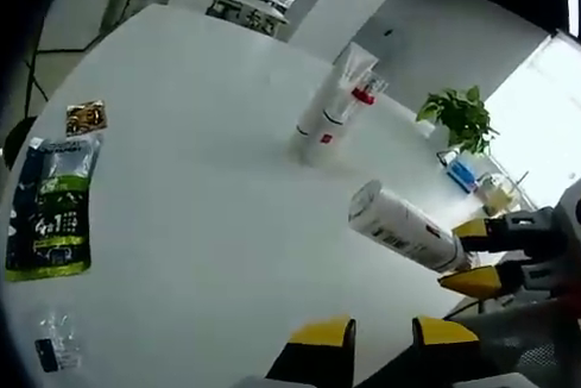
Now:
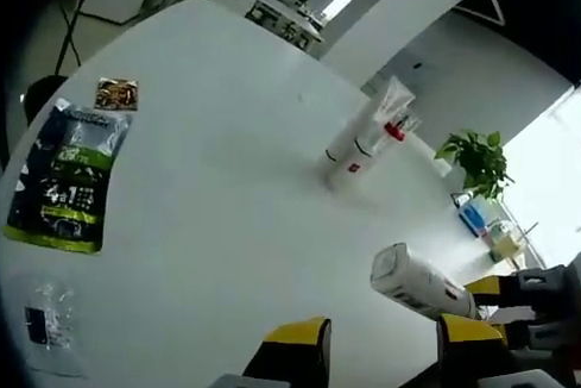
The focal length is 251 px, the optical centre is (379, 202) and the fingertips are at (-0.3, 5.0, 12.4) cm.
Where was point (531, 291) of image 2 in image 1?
[520, 231]
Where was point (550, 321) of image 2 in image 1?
[544, 261]
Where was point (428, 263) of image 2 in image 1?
[405, 202]
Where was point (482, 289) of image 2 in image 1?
[469, 232]
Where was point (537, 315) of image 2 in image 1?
[530, 258]
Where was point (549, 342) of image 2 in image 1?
[545, 281]
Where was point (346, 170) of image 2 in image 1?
[319, 142]
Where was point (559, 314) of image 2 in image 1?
[552, 254]
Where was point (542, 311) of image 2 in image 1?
[534, 253]
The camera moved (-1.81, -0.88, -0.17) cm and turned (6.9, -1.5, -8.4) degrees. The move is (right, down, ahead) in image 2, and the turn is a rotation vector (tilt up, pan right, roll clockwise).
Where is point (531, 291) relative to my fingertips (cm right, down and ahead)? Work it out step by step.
Same point in image 1: (520, 231)
Lens distortion: too large to triangulate
Depth by eye ≈ 18.7 cm
Right of the camera ≈ 13.8 cm
Down from the camera ≈ 8.0 cm
From the fingertips = (right, down, depth) - fingertips = (13.8, 8.0, 18.7) - (-0.3, 5.0, 12.4) = (14.1, 3.0, 6.3) cm
Between the fingers? no
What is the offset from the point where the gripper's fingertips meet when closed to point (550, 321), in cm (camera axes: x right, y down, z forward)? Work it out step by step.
Same point in image 1: (544, 261)
Lens distortion: too large to triangulate
Depth by eye ≈ 16.7 cm
Right of the camera ≈ 15.3 cm
Down from the camera ≈ 10.6 cm
From the fingertips = (right, down, depth) - fingertips = (15.3, 10.6, 16.7) - (-0.3, 5.0, 12.4) = (15.6, 5.6, 4.3) cm
Between the fingers? no
